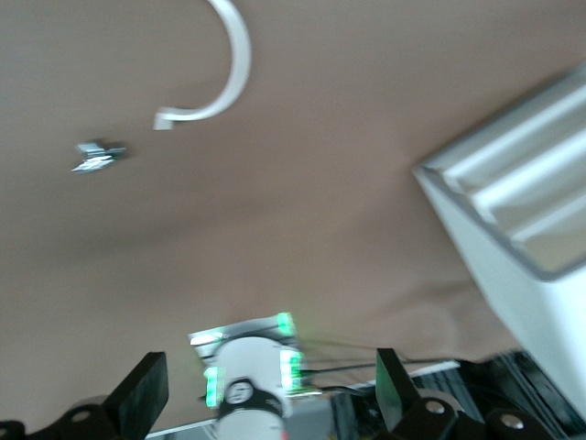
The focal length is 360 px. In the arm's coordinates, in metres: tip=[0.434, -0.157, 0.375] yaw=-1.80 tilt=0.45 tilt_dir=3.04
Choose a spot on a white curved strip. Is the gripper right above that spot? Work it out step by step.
White curved strip: pixel (168, 115)
Going straight down, the gripper lands at: (269, 129)
Error right in the picture ≈ -0.129 m
Error up in the picture ≈ 0.029 m
Picture right, in the arm's axes = (cos(yaw), sin(yaw)) = (cos(-1.80), sin(-1.80)) = (-0.227, -0.974)
Picture up, in the arm's axes = (-sin(yaw), cos(yaw)) = (0.974, -0.227)
Move = error right × picture right + error up × picture up = -0.129 × (-0.227, -0.974) + 0.029 × (0.974, -0.227) = (0.058, 0.119) m
New position = tip + move = (0.434, -0.157) + (0.058, 0.119) = (0.492, -0.038) m
Length of the move = √(0.058² + 0.119²) = 0.132 m
Lined up (within 0.02 m)? 0.132 ≥ 0.02, so no
